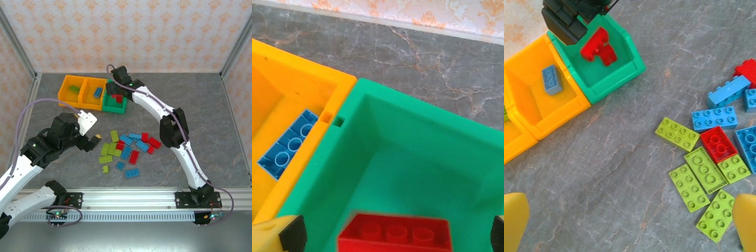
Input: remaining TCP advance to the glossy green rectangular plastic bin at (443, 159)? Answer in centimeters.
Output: Roughly 9.2 cm
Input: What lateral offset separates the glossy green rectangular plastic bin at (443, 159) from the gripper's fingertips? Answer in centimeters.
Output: 3.6 cm to the right
